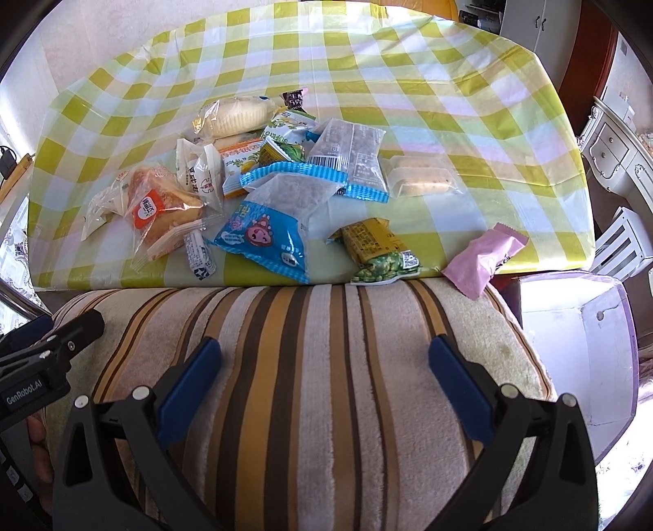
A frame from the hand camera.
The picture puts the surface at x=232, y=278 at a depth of 17.6 cm.
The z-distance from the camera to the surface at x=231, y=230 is 16.6 cm.
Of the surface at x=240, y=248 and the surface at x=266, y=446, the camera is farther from the surface at x=240, y=248.
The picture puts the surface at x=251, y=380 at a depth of 9.5 cm.
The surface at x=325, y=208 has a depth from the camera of 20.4 cm.
